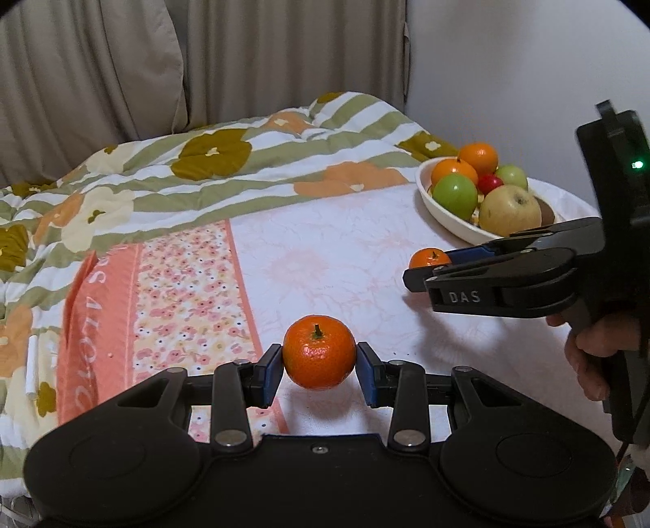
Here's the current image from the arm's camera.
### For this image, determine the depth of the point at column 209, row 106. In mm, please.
About 1073mm from the camera.

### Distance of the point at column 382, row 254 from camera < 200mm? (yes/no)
no

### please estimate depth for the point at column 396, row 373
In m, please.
Its depth is about 0.107m.

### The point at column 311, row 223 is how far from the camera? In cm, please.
The depth is 32.4cm.

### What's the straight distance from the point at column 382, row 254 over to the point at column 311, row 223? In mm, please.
Roughly 86mm.

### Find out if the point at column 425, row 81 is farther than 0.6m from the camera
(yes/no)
yes

